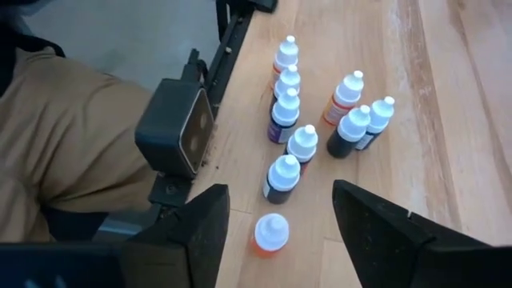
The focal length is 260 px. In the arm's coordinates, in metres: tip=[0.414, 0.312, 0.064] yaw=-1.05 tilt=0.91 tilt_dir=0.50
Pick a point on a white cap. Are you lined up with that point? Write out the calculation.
White cap: pixel (273, 227)
Spot straight below the gripper: (277, 206)
Gap right in the image ~ -0.002 m
Gap up in the image ~ -0.010 m
Image right, in the arm's axes = (cos(yaw), sin(yaw)) = (cos(-1.05), sin(-1.05)) = (0.498, -0.867)
Image up, in the arm's axes = (-sin(yaw), cos(yaw)) = (0.867, 0.498)
Move = gap right * image right + gap up * image up = -0.002 * (0.498, -0.867) + (-0.010) * (0.867, 0.498) = (-0.010, -0.003) m
Target = tip + move = (0.414, 0.312) + (-0.010, -0.003) = (0.404, 0.309) m
Distance to move = sqrt((-0.010)**2 + (-0.003)**2) = 0.010 m
Lined up (within 0.02 m)? 0.010 < 0.02, so yes
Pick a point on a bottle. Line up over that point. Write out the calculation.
Bottle: pixel (382, 110)
Spot straight below the gripper: (277, 206)
Gap right in the image ~ 0.071 m
Gap up in the image ~ 0.065 m
Image right, in the arm's axes = (cos(yaw), sin(yaw)) = (cos(-1.05), sin(-1.05)) = (0.498, -0.867)
Image up, in the arm's axes = (-sin(yaw), cos(yaw)) = (0.867, 0.498)
Move = gap right * image right + gap up * image up = 0.071 * (0.498, -0.867) + 0.065 * (0.867, 0.498) = (0.092, -0.029) m
Target = tip + move = (0.414, 0.312) + (0.092, -0.029) = (0.506, 0.283) m
Distance to move = sqrt(0.092**2 + (-0.029)**2) = 0.096 m
Lined up before the move (within 0.02 m)? 0.096 >= 0.02, so no
